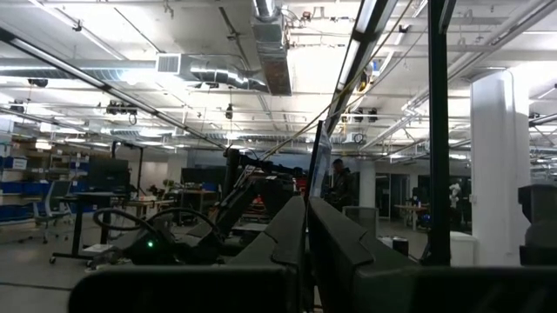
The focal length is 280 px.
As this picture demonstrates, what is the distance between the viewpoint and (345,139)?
17.944ft

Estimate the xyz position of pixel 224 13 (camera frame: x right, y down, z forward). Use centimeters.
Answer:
(-59.7, -155.4, 298.6)

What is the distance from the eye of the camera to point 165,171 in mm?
5385

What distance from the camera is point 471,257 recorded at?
359.1 centimetres

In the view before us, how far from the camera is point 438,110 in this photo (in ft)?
2.282

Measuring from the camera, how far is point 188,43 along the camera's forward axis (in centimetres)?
353.5

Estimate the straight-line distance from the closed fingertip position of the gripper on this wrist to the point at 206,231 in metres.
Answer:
0.470

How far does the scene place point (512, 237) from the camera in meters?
3.194

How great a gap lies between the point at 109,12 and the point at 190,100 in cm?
215.1

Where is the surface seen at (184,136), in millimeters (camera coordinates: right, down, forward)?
(-1909, -441, 5596)

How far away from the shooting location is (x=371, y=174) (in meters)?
5.314

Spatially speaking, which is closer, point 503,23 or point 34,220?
point 503,23

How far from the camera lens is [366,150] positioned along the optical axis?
17.727 feet

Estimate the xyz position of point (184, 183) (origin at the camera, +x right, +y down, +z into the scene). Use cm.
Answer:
(-184.2, 45.9, 540.0)

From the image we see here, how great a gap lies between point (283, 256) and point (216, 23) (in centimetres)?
353.5

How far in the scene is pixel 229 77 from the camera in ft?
11.992

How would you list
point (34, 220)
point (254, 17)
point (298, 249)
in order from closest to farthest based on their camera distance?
point (298, 249), point (254, 17), point (34, 220)

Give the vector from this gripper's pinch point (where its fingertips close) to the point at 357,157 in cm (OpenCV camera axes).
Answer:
(144.6, -4.4, 527.9)

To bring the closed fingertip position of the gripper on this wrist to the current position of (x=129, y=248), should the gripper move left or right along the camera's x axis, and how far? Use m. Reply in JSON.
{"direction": "left", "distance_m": 0.238}

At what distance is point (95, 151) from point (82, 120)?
667 millimetres

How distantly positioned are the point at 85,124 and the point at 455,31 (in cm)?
599.6

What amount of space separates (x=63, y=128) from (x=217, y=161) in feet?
9.337

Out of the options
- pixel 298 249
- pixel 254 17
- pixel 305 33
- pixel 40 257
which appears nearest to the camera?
pixel 298 249

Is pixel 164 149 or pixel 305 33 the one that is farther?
pixel 164 149

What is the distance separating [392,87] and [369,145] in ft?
4.905

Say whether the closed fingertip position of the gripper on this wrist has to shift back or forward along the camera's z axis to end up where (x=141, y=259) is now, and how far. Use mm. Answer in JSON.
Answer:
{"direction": "forward", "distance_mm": 323}

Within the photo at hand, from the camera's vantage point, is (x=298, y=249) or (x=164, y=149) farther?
(x=164, y=149)
